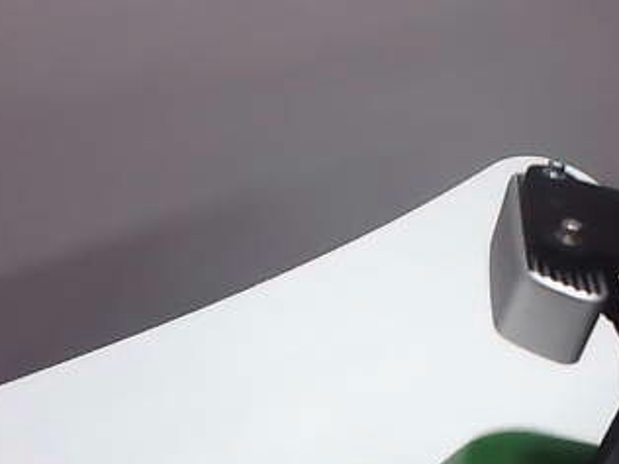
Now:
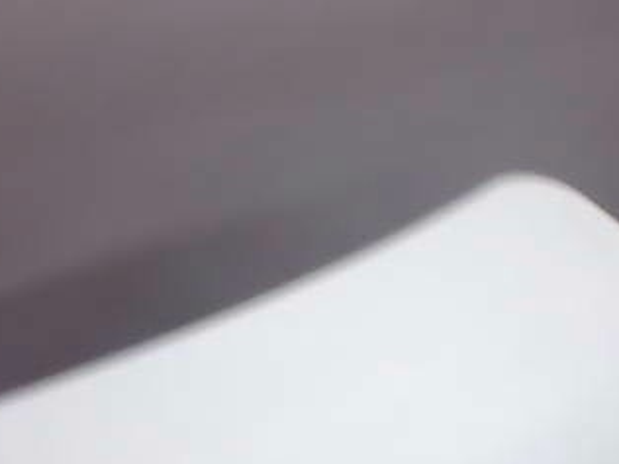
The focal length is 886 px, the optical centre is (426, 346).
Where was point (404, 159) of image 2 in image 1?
[398, 140]
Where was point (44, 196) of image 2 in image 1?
[28, 178]
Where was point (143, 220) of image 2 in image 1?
[132, 202]
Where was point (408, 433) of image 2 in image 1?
[409, 421]
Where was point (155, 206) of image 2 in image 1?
[144, 188]
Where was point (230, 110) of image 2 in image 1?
[219, 89]
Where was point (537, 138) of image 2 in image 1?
[533, 118]
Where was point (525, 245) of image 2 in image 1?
hidden
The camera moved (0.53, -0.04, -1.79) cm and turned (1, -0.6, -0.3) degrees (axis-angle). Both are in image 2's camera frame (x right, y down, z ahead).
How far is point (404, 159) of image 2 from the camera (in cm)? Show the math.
In image 1: (398, 140)
Lens distortion: small
Without the rotation = (398, 140) rotated by (-1, 0.6, 0.3) degrees = (408, 156)
Parallax in x = 408 - 404 = 4 px, too small to triangulate
Depth ~ 107.5 cm
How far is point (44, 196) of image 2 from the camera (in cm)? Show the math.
In image 1: (28, 178)
Lens distortion: small
Without the rotation = (28, 178) rotated by (-1, 0.6, 0.3) degrees = (41, 193)
Parallax in x = 41 - 44 = -3 px, too small to triangulate
Depth ~ 80.2 cm
